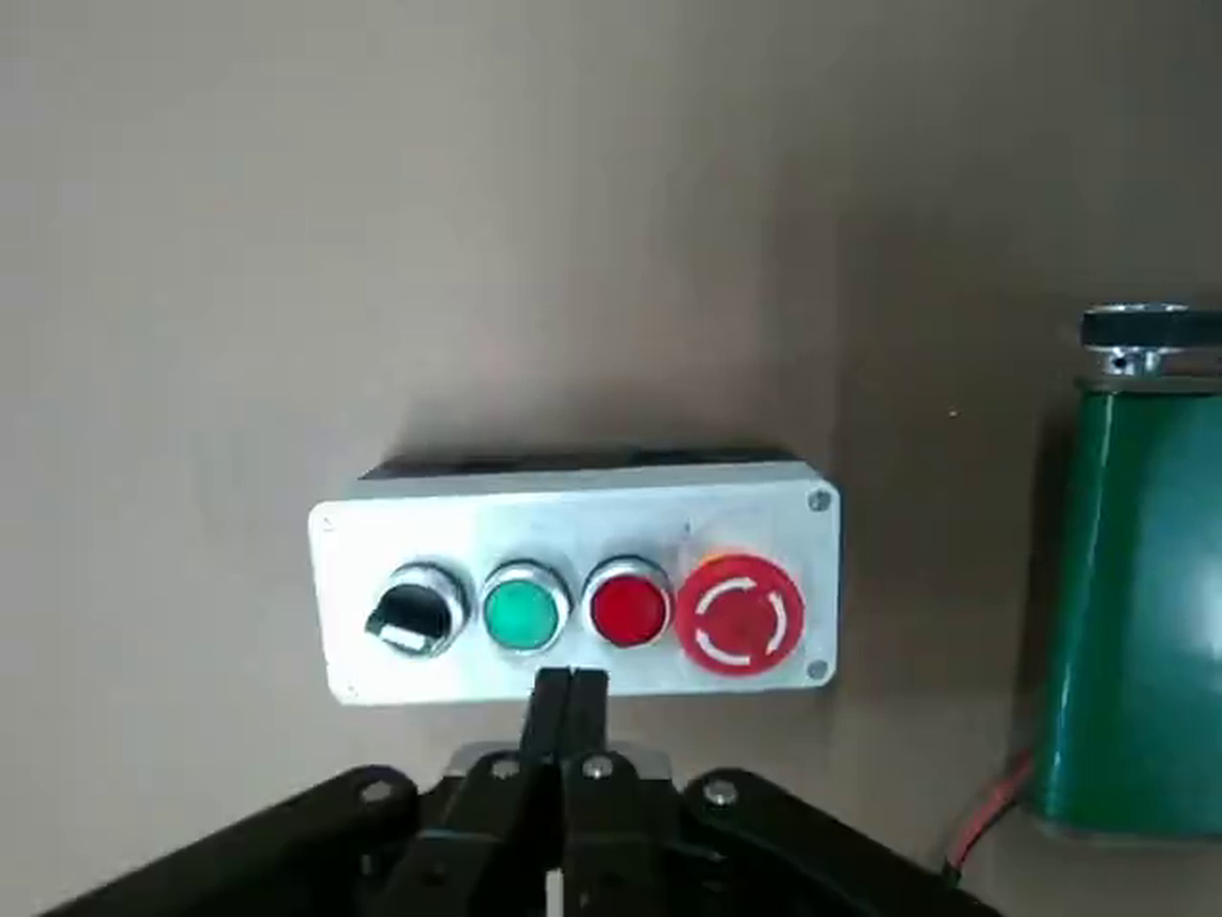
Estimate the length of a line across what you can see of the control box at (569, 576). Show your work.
True size ≈ 16.9 cm
Opposite edges: (315, 586), (838, 567)
Size in the image = √((838 - 315)² + (586 - 567)²) = 523 px
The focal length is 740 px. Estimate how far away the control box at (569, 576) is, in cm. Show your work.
Depth = focal length × true size / size in the image = 740 × 16.9 / 523 = 23.9 cm
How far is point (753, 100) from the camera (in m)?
0.272
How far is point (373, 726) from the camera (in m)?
0.324
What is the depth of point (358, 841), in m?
0.097
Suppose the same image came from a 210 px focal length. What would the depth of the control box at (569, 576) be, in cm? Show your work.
Depth = focal length × true size / size in the image = 210 × 16.9 / 523 = 6.8 cm
